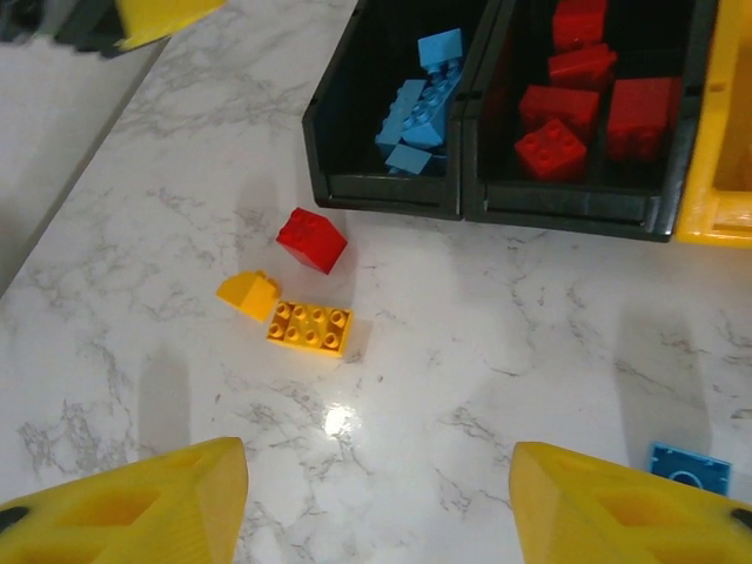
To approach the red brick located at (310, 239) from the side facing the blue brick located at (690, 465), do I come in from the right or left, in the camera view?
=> right
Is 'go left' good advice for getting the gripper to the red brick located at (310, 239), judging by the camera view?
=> yes
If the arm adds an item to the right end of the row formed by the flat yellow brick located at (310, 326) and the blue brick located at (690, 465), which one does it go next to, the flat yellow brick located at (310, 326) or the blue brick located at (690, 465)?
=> the blue brick
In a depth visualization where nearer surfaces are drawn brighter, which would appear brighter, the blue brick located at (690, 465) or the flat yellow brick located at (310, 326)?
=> the blue brick
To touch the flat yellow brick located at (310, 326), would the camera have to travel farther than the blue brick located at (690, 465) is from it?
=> yes
